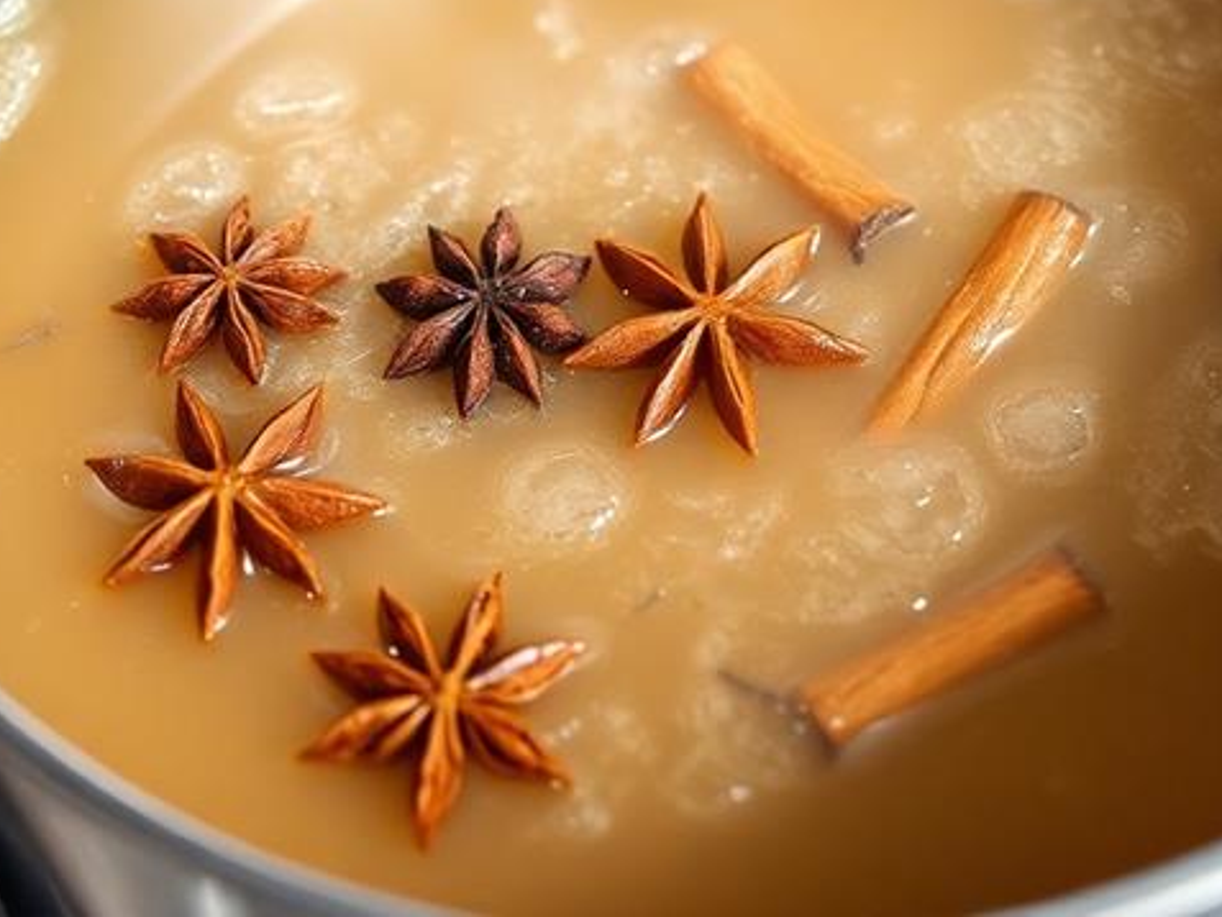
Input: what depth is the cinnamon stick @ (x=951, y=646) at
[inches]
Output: About 16.4 inches.
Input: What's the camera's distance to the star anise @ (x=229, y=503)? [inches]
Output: Around 16.6 inches.
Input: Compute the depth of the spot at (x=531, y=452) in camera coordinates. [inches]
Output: The depth is 17.1 inches.
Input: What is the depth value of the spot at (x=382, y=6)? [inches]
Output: Roughly 19.0 inches.
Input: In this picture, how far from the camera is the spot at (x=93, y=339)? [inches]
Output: That's 17.6 inches.
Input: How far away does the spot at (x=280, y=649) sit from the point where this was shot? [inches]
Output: The camera is 16.6 inches from the spot at (x=280, y=649).
